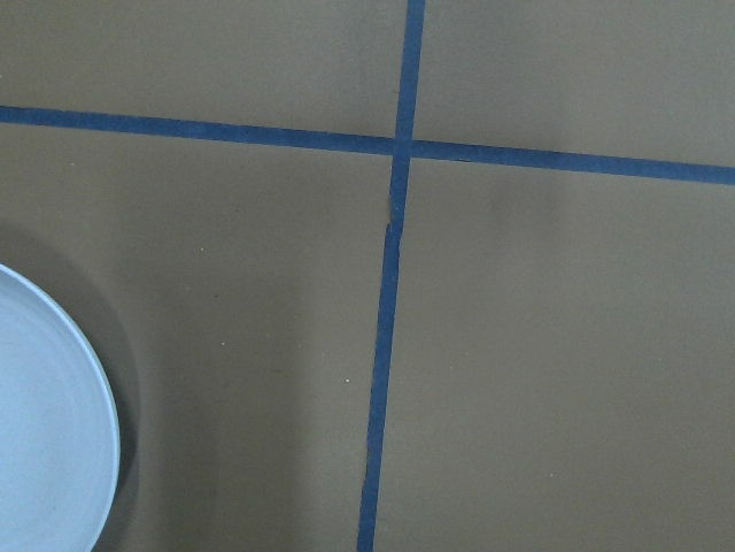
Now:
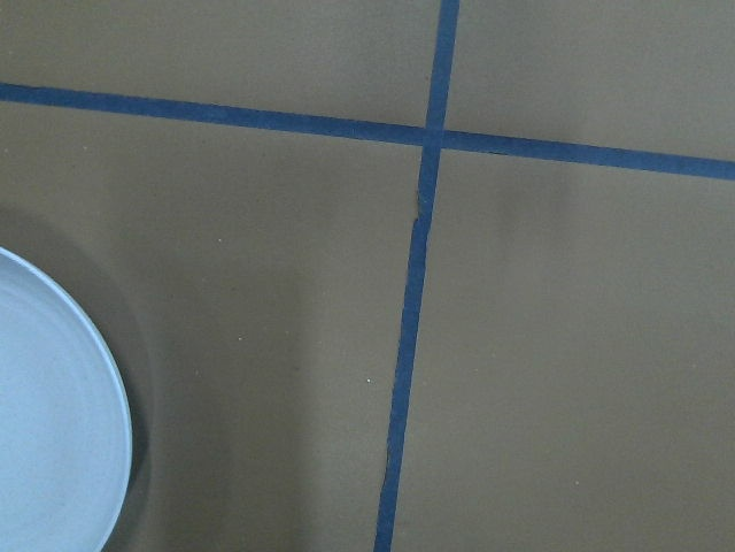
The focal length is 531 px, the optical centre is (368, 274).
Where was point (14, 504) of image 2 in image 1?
[7, 509]
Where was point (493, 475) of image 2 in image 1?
[470, 470]
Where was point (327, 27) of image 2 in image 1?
[300, 45]
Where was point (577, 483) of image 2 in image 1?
[551, 476]
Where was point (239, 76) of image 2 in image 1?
[217, 93]
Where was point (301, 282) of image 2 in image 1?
[280, 287]
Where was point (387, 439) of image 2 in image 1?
[367, 438]
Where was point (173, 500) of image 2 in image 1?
[162, 502]
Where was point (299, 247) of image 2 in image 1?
[277, 254]
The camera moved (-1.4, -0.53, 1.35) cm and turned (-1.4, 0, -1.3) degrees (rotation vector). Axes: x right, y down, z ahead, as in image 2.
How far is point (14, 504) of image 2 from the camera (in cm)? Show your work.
Same point in image 1: (7, 509)
Lens distortion: small
With the camera's turn undone = (7, 509) rotated by (1.4, 0, 1.3) degrees = (6, 486)
Parallax in y = 486 - 504 = -18 px
Pixels from centre = 486 - 274 = 212 px
Depth = (focal length * move down - pixels from centre * move ahead) / parallax = (531 * (-0.53) - 212 * 1.35) / (-18) = (-281.43 - 286.2) / (-18) = -567.63 / (-18) = 31.5 cm
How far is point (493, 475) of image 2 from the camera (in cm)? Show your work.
Same point in image 1: (470, 470)
Lens distortion: small
With the camera's turn undone = (470, 470) rotated by (1.4, 0, 1.3) degrees = (465, 458)
Parallax in x = 465 - 493 = -28 px
Pixels from centre = 465 - 368 = 97 px
Depth = (focal length * move right - pixels from centre * move ahead) / parallax = (531 * (-1.4) - 97 * 1.35) / (-28) = (-743.4 - 130.95) / (-28) = -874.35 / (-28) = 31.2 cm
